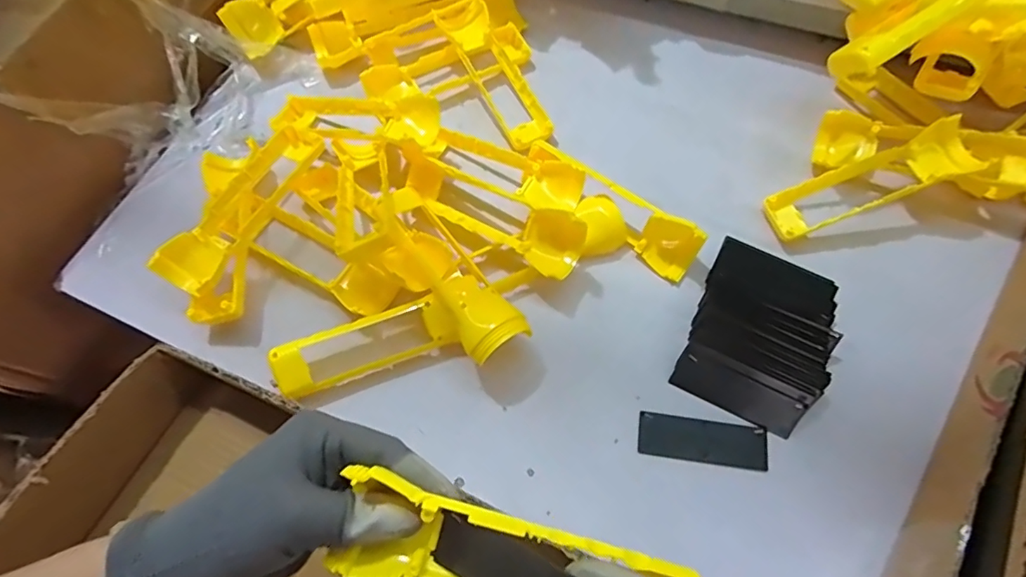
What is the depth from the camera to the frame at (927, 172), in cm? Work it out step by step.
Opposite edges: (766, 216), (963, 144)
Physical span across the line of sight ≈ 17.2 cm
Span in the image = sqrt((963 - 766)^2 + (216 - 144)^2) = 210 px
Focal length ≈ 520 px
Distance = focal length * physical span / span in the image = 520 * 17.2 / 210 = 42.6 cm
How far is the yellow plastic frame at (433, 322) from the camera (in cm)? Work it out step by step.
Opposite edges: (271, 373), (520, 311)
Physical span across the line of sight ≈ 19.2 cm
Span in the image = sqrt((520 - 271)^2 + (373 - 311)^2) = 257 px
Distance = focal length * physical span / span in the image = 520 * 19.2 / 257 = 38.8 cm
